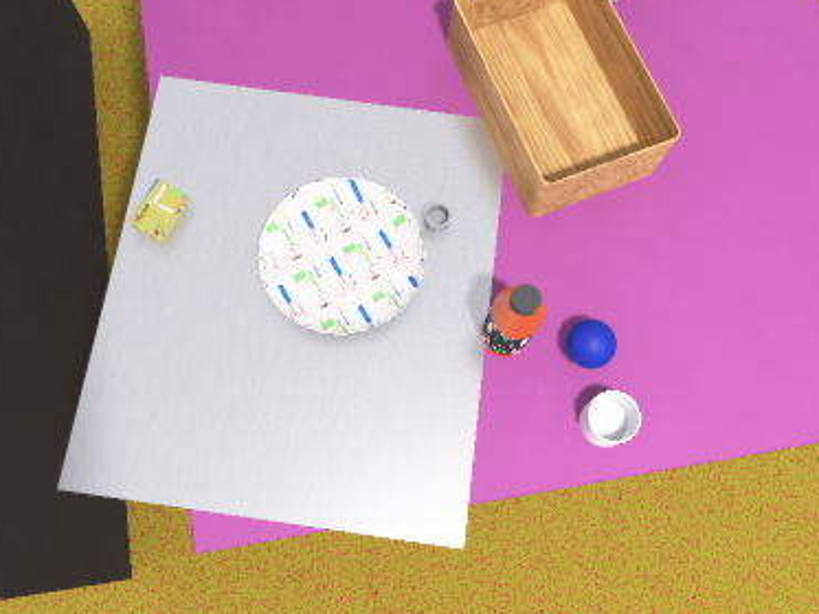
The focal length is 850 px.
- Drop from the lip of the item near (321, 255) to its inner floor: 15 mm
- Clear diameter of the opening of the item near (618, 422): 53 mm
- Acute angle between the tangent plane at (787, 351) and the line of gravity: 90°
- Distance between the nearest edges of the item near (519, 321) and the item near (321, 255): 86 mm
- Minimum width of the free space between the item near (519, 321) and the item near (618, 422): 93 mm
